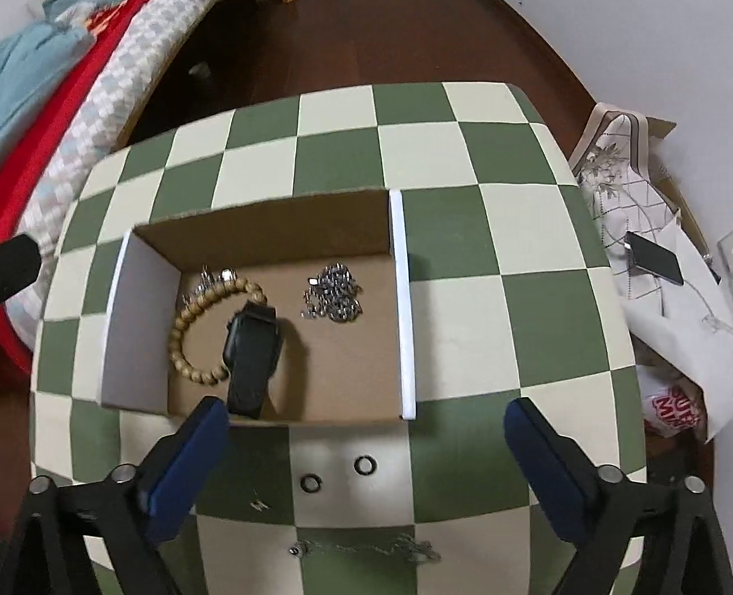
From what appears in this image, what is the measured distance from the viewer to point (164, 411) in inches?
8.40

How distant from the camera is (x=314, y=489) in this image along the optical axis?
19.3 centimetres

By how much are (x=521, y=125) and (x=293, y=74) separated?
105.6 cm

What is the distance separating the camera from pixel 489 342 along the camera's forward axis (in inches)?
8.58

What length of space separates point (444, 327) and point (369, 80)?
1048 mm

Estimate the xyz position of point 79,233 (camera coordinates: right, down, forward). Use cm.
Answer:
(-33.3, -7.6, 29.4)

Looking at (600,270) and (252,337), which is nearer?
(252,337)

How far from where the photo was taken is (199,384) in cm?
22.2

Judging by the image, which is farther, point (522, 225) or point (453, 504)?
point (522, 225)

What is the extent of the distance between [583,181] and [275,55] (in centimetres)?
122.1

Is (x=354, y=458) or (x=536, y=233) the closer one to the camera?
(x=354, y=458)

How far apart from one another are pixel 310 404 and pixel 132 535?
169mm

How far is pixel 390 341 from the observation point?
0.223 meters

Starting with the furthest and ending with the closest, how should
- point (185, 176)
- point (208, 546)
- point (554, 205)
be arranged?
point (185, 176) → point (554, 205) → point (208, 546)

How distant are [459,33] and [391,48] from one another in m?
0.333

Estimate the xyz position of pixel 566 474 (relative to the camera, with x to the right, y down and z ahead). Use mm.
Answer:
(49, 43, 66)

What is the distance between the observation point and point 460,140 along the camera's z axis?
0.921ft

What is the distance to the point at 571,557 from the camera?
15.6cm

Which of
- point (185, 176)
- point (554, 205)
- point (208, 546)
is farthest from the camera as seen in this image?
point (185, 176)

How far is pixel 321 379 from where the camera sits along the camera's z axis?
0.218 m

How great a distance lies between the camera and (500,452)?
192mm

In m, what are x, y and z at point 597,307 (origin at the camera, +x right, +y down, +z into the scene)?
(0.173, 0.007, 0.218)

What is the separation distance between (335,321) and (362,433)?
0.248 ft
